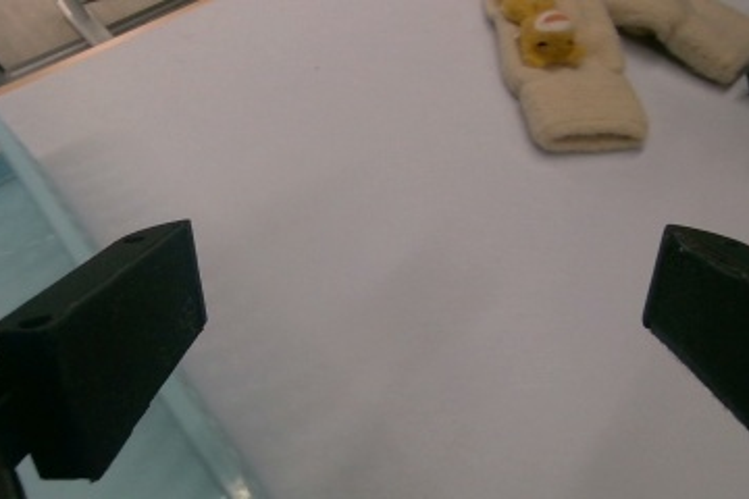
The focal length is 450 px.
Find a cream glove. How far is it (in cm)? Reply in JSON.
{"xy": [581, 107], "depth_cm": 27.4}
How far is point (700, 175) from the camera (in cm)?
27.4
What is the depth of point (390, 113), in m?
0.303
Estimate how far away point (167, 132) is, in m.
0.290
